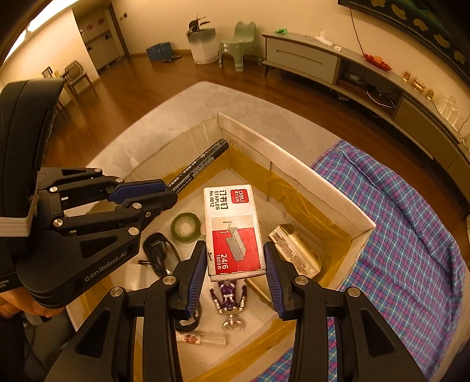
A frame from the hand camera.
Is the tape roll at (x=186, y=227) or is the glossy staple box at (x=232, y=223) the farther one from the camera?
The tape roll.
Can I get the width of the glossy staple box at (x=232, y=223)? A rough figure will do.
4 centimeters.
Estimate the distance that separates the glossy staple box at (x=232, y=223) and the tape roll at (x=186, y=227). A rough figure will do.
17 centimeters.
